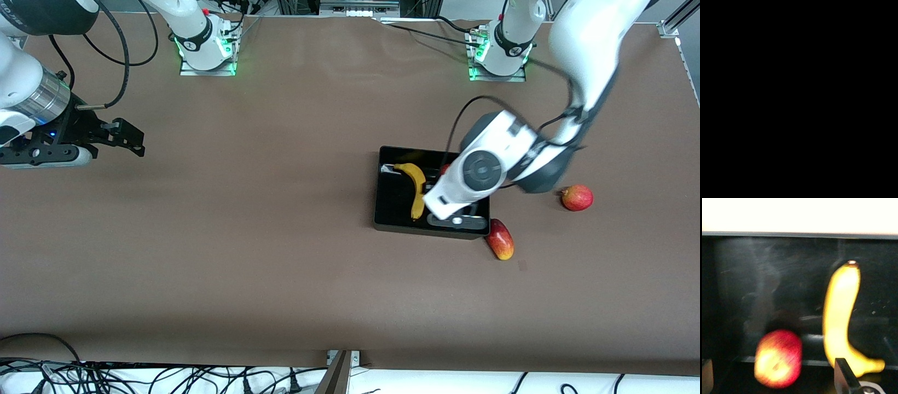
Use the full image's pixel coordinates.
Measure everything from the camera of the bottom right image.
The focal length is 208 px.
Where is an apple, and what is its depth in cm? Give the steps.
Position in the image: (778, 358)
Edges: (755, 357), (801, 360)
Apparent size = sqrt((801 - 755)^2 + (360 - 357)^2) = 46 px
Actual size ≈ 6.8 cm
Distance = focal length * actual size / apparent size = 208 * 6.8 / 46 = 30.7 cm
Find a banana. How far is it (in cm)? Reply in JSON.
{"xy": [844, 320], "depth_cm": 28.9}
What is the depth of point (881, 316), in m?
0.317
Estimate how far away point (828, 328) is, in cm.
29.5
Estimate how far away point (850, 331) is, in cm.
33.1
